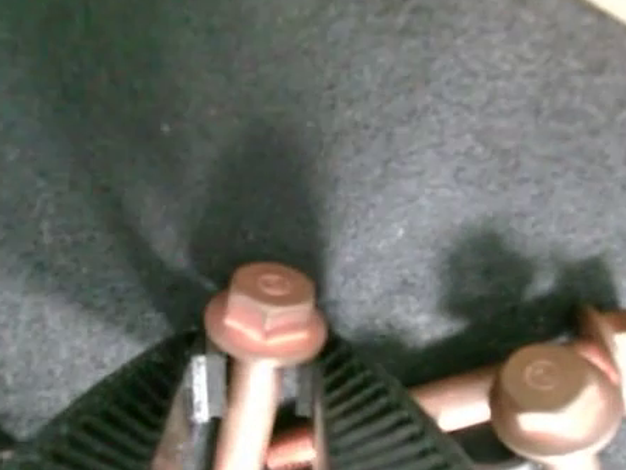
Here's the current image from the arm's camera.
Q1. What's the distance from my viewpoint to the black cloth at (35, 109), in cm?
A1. 10.3

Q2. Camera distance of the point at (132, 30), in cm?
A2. 10.0

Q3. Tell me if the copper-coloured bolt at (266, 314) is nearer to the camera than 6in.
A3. Yes.

